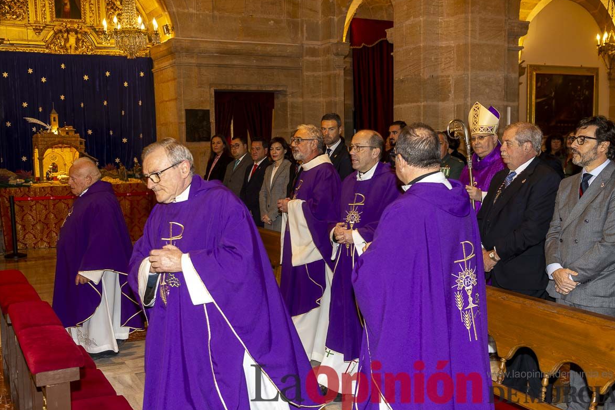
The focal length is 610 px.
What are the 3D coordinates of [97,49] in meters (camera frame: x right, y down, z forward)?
(-4.65, -3.44, 13.57)

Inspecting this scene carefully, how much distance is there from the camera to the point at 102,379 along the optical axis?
3.78 m

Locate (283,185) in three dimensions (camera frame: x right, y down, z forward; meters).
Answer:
(-0.27, -0.22, 7.00)

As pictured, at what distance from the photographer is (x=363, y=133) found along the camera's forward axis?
14.5ft

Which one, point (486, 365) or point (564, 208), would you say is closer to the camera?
point (486, 365)

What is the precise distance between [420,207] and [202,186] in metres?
1.18

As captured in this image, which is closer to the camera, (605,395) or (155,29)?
(605,395)

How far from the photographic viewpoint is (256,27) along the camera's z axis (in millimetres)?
11749

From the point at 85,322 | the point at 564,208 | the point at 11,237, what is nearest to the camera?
the point at 564,208

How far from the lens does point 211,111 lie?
37.2 ft

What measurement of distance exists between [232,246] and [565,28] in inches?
531

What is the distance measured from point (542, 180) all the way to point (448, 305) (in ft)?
5.40

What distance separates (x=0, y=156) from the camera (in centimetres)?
1263

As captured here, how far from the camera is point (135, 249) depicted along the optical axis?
11.1 ft

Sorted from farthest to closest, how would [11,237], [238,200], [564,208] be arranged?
[11,237] > [564,208] > [238,200]

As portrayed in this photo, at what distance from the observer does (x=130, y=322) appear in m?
5.57

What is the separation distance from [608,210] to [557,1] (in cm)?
1212

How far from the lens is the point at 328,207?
16.3 feet

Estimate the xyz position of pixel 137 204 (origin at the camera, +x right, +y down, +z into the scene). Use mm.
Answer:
(-3262, -10, 11776)

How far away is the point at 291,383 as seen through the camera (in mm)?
3101

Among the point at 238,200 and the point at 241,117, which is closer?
the point at 238,200

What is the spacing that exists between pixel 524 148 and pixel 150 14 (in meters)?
9.40

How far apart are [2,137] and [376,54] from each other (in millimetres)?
8046
